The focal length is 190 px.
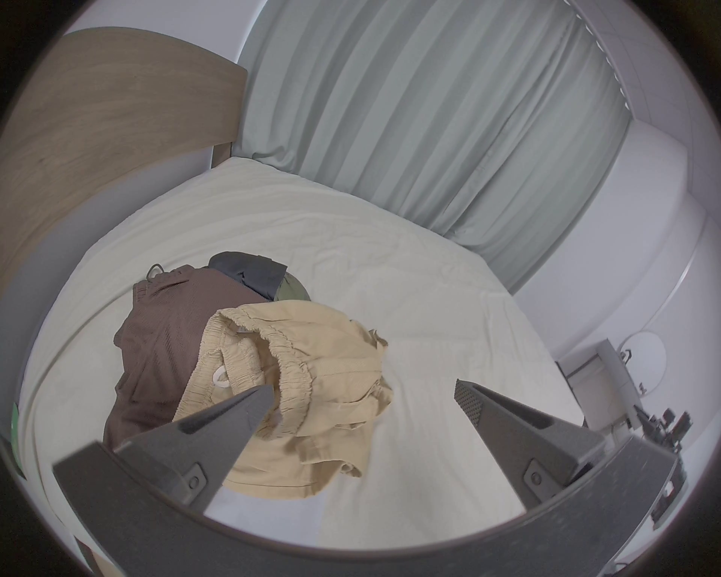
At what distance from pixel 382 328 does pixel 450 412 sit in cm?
23.7

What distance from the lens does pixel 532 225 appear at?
4.247 feet

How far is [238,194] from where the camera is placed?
1.843 ft

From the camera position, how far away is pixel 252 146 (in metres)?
0.786

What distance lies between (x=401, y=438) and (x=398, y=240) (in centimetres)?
76.1

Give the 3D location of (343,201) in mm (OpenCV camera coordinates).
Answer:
(-86, -453, 949)

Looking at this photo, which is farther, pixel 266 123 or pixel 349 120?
pixel 349 120

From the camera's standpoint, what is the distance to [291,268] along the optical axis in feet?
1.449

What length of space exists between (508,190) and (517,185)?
0.095 meters

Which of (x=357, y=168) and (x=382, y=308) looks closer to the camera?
(x=382, y=308)

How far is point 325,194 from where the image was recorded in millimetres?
912

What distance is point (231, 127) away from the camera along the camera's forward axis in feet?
2.218

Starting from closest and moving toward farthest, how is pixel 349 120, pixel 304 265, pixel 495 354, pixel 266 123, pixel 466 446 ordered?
pixel 466 446, pixel 304 265, pixel 495 354, pixel 266 123, pixel 349 120

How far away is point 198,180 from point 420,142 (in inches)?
44.07

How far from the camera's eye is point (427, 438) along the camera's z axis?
287mm

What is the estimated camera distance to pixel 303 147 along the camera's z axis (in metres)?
0.901

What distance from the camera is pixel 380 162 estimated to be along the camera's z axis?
3.302 feet

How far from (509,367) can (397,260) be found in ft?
1.809

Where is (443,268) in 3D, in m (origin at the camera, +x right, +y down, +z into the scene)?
(0.393, -0.097, 0.873)

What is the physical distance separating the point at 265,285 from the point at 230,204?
40.1 cm

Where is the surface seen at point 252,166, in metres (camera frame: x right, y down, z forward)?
(-0.531, -0.604, 0.784)

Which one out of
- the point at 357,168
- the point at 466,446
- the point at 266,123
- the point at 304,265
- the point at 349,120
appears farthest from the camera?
the point at 357,168

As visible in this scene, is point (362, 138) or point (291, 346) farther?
point (362, 138)
